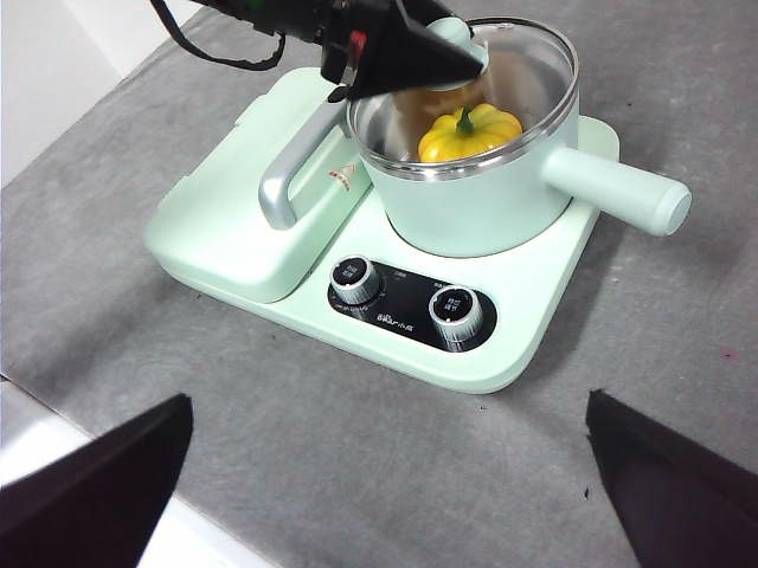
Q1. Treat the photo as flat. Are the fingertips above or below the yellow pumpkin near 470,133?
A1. below

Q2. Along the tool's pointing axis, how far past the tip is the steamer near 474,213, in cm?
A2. about 23.8 cm

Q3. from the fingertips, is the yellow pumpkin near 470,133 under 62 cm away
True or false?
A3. true

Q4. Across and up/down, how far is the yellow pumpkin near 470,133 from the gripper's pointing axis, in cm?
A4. right: 6.0 cm, up: 3.3 cm

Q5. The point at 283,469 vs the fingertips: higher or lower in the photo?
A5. lower

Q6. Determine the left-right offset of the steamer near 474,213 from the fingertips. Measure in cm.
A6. right: 5.6 cm

